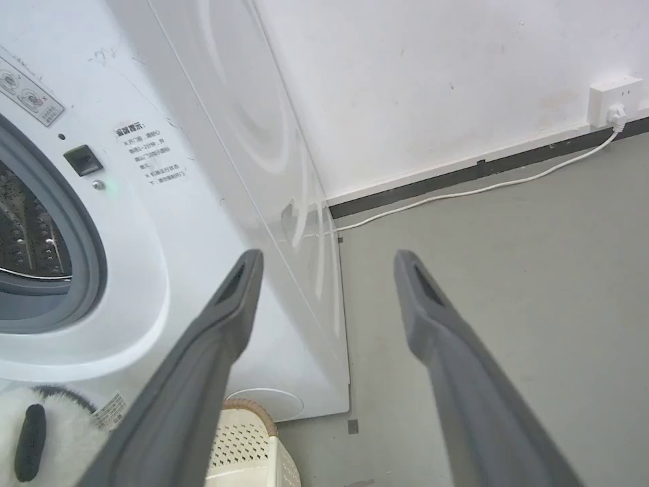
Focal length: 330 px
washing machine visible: true
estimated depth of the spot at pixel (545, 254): 63 cm
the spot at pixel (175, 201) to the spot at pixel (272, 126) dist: 27 cm
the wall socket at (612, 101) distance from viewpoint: 71 cm
